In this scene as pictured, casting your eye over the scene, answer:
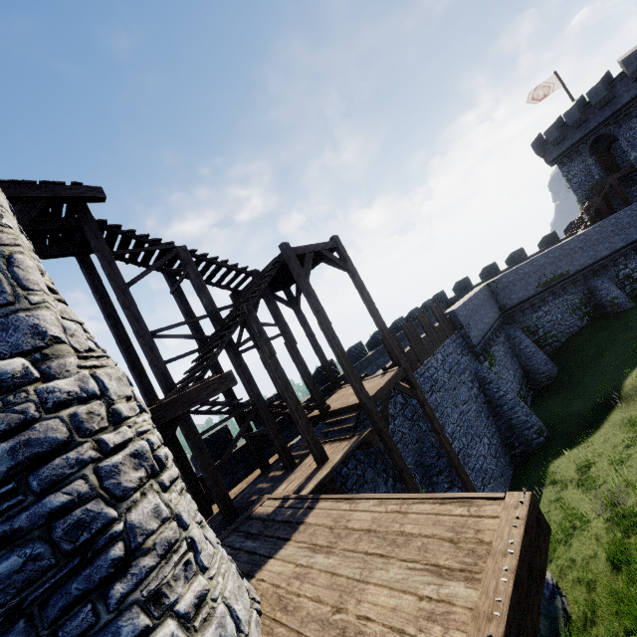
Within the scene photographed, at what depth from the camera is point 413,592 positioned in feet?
12.1

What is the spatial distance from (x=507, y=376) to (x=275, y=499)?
20.0 m

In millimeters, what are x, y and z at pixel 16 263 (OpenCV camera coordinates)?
(-3831, -701, 4039)

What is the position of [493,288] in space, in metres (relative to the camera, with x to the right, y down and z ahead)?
(14.05, -2.44, 25.62)

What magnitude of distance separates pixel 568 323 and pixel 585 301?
2.41 meters

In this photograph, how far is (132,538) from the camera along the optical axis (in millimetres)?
3518

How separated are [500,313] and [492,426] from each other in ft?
34.4

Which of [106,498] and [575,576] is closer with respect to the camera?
[106,498]

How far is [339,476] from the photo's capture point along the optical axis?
8.95 meters

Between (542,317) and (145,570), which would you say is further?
(542,317)

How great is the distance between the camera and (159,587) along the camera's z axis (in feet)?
11.5

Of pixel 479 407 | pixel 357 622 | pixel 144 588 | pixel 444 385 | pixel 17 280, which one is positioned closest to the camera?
pixel 144 588

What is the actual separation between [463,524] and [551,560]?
9835mm

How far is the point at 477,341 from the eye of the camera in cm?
1994

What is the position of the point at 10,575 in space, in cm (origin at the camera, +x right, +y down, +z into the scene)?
(-278, 232, 287)

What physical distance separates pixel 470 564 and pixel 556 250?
29.6 m

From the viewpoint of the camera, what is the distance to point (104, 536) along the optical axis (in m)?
3.35

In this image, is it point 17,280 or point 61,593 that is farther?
point 17,280

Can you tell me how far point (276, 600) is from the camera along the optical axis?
15.3 ft

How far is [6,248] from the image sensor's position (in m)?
4.02

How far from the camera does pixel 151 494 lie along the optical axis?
3.96 metres

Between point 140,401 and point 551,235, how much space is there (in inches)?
1450

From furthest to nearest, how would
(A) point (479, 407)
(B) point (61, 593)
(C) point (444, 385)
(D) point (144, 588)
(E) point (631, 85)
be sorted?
(E) point (631, 85) → (A) point (479, 407) → (C) point (444, 385) → (D) point (144, 588) → (B) point (61, 593)
